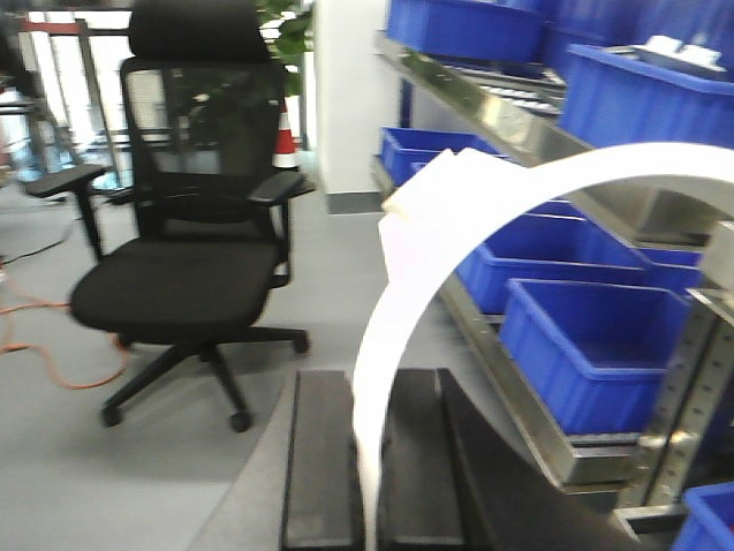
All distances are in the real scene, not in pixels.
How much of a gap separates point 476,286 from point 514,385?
13.93 inches

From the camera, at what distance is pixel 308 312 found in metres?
2.17

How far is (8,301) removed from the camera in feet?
7.35

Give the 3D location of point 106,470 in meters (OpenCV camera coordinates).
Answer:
(-0.678, 0.509, 1.520)

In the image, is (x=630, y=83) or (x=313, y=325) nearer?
(x=630, y=83)

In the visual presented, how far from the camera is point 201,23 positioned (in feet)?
5.19

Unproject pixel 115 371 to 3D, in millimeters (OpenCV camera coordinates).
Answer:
(-813, 311, 1874)

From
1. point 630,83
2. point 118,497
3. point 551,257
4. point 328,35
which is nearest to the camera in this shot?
point 630,83

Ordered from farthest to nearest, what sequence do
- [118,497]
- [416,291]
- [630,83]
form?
[118,497] → [630,83] → [416,291]

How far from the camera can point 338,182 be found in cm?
290.9

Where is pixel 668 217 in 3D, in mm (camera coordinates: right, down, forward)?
(418, -81, 794)

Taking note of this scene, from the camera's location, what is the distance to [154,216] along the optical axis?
6.009 ft

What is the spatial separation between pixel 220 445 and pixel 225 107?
97.4 cm

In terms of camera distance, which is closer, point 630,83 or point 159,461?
point 630,83

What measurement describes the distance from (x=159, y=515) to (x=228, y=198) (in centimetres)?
92.6

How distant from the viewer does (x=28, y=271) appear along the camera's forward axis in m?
2.44

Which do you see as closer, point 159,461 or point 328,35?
point 159,461

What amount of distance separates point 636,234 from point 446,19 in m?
1.12

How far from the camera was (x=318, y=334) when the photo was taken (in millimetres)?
2040

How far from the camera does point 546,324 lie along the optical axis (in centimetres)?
111.7

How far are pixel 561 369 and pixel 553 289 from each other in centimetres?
27.3

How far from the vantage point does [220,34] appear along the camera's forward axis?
1.59 m

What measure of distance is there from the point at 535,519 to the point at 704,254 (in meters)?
0.86
